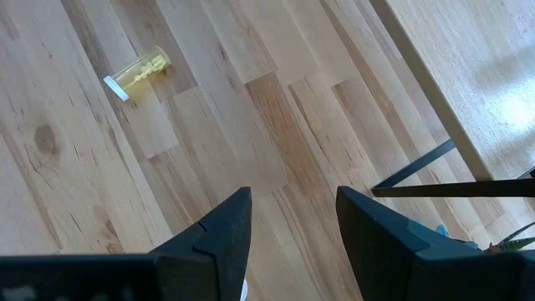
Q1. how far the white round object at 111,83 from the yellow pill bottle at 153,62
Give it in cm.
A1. about 4.8 cm

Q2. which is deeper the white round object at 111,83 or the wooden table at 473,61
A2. the white round object

